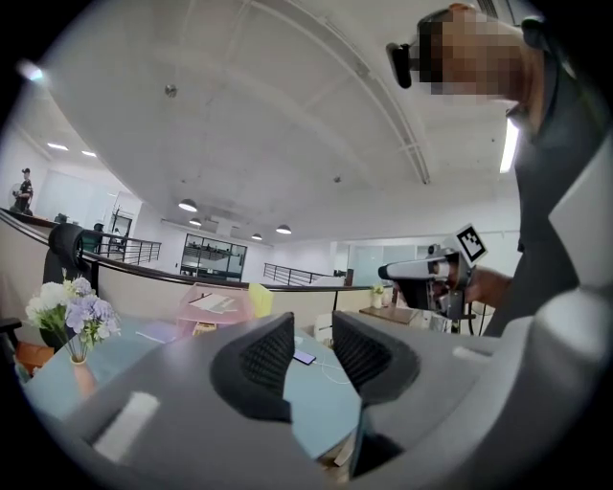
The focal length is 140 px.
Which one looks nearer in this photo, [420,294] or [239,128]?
[420,294]

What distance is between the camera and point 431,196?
265.6 centimetres

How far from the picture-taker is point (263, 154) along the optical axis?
3.07 metres

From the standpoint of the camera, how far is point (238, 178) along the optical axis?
391.2cm

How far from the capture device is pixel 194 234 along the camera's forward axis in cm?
579.5

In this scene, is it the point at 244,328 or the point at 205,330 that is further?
the point at 205,330

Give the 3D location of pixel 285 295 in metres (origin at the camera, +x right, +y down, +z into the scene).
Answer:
(-0.165, 0.403, 1.043)

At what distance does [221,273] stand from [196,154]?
527.8 centimetres

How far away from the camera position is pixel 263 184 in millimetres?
4180

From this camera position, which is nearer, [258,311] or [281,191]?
[258,311]

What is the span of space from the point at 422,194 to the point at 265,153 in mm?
3888

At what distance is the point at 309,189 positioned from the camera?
433.8cm

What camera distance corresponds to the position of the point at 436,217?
2.55 m

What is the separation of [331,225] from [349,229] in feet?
2.27

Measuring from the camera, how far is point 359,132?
2.22 m

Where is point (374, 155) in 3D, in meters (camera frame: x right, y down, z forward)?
(1.450, -1.876, 2.672)

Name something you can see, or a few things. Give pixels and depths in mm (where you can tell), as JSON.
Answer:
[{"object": "white ceiling", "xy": [269, 115], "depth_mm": 2094}, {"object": "railing", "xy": [145, 250]}]

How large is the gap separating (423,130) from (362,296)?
270.0 cm
